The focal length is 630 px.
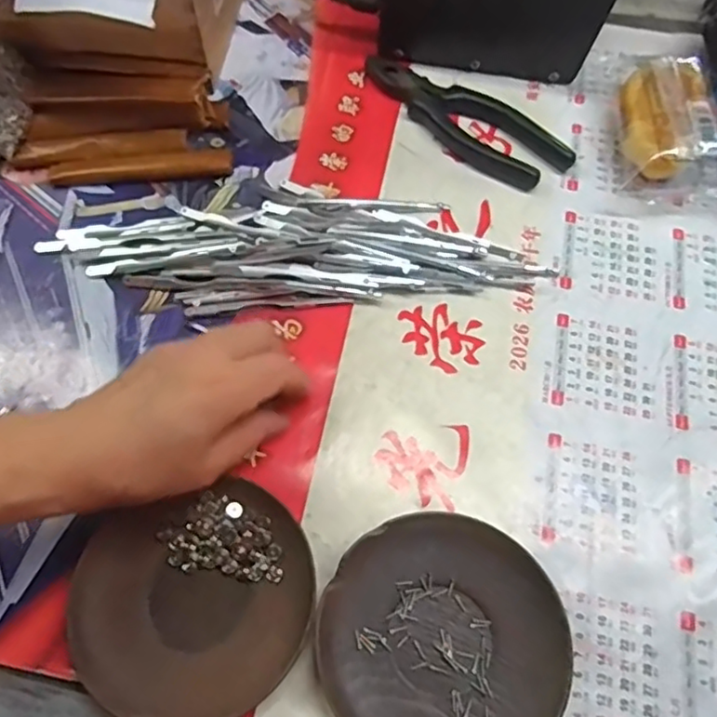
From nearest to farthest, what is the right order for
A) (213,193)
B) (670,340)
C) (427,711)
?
(427,711) < (670,340) < (213,193)

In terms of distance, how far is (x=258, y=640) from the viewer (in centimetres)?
30.1

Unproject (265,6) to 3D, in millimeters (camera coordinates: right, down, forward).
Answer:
(-78, -292, 528)

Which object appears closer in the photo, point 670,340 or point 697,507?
point 697,507

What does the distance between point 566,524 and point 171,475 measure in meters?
0.21

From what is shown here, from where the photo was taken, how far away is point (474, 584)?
32.0 cm

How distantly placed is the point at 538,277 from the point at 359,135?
17.2cm

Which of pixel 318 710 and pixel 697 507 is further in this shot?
pixel 697 507

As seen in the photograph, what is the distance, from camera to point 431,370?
1.256 ft

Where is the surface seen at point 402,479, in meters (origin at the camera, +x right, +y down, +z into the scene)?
(0.024, 0.067, 0.351)

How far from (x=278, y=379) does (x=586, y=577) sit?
7.50 inches

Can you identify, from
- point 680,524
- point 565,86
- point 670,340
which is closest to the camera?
point 680,524

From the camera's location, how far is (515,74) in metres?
0.49

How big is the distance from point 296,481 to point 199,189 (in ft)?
0.73

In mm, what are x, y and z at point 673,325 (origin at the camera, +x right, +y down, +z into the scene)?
(198, -20, 401)

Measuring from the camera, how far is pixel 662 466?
35.9 centimetres

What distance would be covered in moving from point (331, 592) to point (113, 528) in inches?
4.62

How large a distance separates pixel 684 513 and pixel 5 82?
513mm

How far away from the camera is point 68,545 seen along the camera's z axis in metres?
0.33

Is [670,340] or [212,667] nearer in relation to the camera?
[212,667]

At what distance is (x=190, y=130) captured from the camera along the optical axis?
1.494 ft

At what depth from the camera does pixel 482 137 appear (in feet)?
1.54

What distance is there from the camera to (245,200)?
1.442 feet
